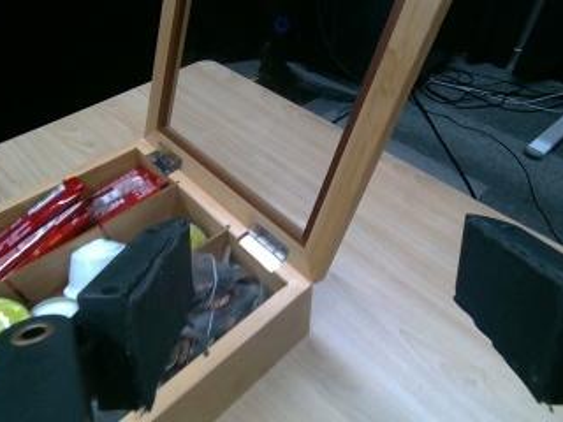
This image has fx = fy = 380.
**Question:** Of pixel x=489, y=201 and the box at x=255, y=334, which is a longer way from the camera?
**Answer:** The farther one is pixel x=489, y=201.

